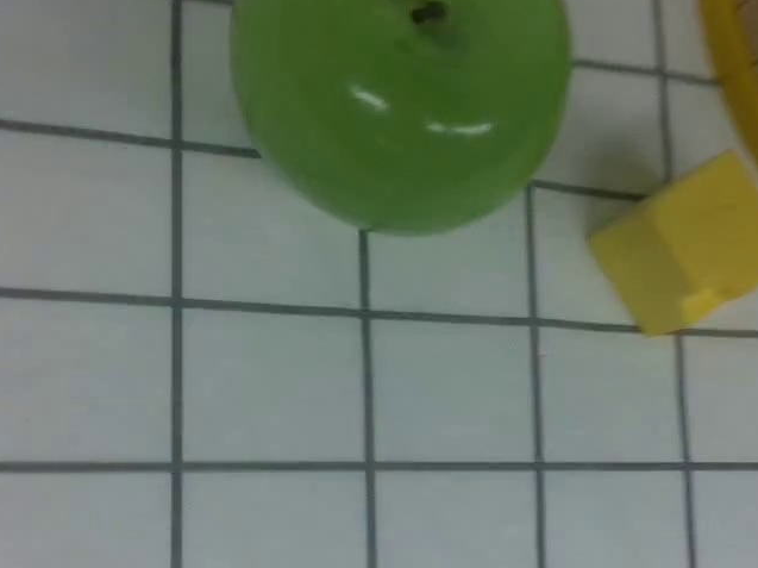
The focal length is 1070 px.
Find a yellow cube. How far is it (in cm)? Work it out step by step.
Location: (691, 251)
Edges: (659, 193), (725, 301)
Size in the image = sqrt((725 - 659)^2 + (301 - 193)^2) = 127 px
True size ≈ 3.4 cm
Distance from the camera = focal length * true size / size in the image = 1070 * 3.4 / 127 = 28.6 cm
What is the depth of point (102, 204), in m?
0.263
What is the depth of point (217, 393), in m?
0.267
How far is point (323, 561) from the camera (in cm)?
27.1
